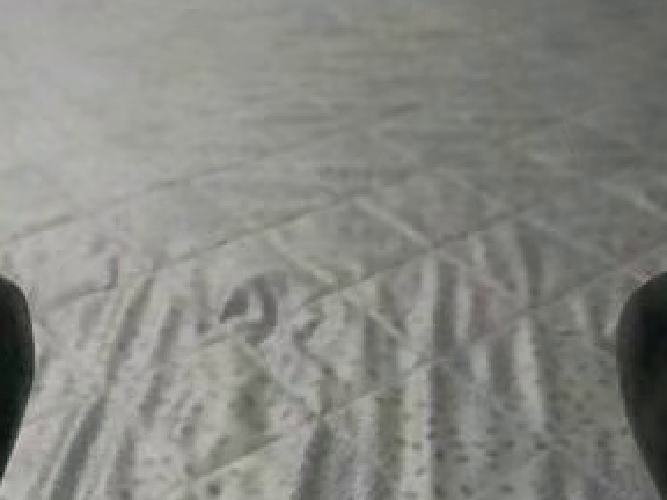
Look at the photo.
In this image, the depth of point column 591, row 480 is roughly 54.5 centimetres.
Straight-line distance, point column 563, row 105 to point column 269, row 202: 33.3 centimetres.
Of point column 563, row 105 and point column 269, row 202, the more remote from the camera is point column 563, row 105.
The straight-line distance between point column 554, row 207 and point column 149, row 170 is 33.6 centimetres.
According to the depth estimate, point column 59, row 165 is 79.7 centimetres from the camera.
